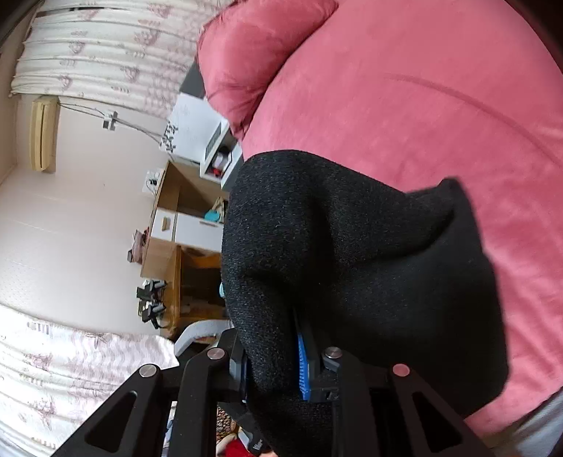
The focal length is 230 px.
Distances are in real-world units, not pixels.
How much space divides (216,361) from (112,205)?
217.1 cm

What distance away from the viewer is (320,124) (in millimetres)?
490

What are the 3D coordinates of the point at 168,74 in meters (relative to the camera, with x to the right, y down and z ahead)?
(-0.829, -1.188, 1.256)

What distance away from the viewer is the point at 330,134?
17.83 inches

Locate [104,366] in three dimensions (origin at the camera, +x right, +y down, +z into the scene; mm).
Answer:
(-875, 660, 693)

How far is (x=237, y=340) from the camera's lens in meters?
0.08

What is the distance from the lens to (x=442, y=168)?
240 millimetres

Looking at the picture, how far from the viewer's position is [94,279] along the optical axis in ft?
3.93

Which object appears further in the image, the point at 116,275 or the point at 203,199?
the point at 203,199

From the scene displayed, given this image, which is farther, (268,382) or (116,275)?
(116,275)

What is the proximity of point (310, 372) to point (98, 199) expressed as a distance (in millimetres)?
2244

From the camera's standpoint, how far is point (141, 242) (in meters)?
1.45

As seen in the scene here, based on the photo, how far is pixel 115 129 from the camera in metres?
1.42

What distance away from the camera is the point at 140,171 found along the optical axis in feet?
5.83

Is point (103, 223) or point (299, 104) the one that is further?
point (103, 223)

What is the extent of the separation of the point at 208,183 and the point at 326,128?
1.77 metres

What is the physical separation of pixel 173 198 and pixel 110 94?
114.5cm
